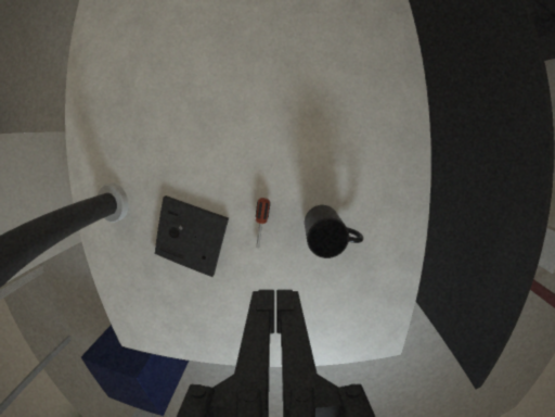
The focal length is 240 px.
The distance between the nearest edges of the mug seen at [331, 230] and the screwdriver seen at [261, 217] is 0.07 m.
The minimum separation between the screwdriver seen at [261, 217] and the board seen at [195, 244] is 0.05 m.
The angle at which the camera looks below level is 76 deg.
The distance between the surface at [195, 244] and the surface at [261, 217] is 0.15 m.
